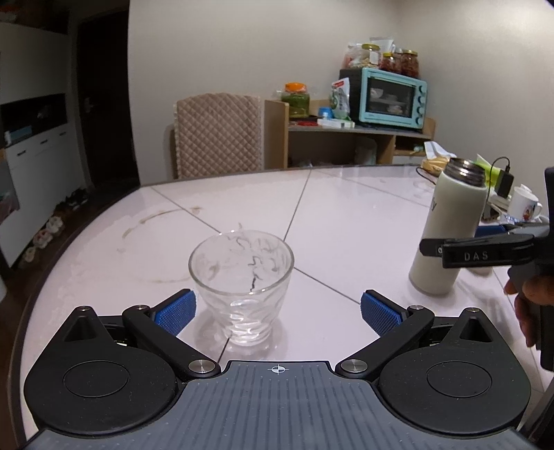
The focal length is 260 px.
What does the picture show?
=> A gripper with blue-tipped jaws reaches over a white table holding a clear footed bowl and a white cylindrical container, with a chair and a shelf behind.
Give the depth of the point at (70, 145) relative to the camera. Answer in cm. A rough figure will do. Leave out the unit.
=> 201
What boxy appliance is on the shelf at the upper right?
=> A teal toaster oven or microwave
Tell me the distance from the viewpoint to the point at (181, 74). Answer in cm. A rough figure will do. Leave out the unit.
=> 109
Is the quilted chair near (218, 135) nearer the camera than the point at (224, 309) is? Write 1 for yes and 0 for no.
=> 0
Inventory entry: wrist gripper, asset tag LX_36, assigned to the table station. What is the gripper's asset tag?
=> The asset tag is LX_36.
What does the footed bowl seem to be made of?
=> It seems to be made of clear glass or plastic.
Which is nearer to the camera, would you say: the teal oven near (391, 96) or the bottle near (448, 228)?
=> bottle
